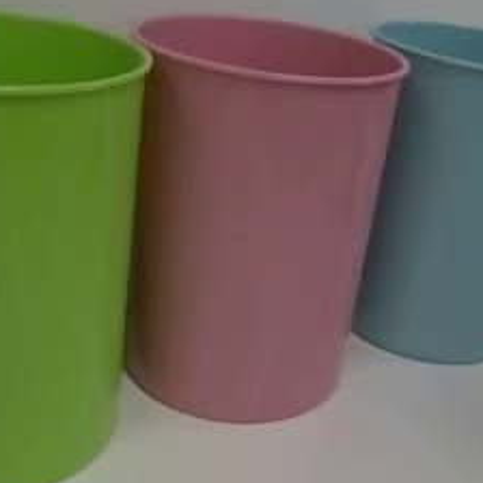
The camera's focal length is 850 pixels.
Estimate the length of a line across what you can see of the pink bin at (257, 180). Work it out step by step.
Physical size ~ 26.4 cm
Opposite edges: (233, 418), (274, 22)
Size in the image = sqrt((274 - 233)**2 + (418 - 22)**2) = 398 px
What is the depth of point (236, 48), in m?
0.57
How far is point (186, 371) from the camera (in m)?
0.51
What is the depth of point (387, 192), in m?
0.60
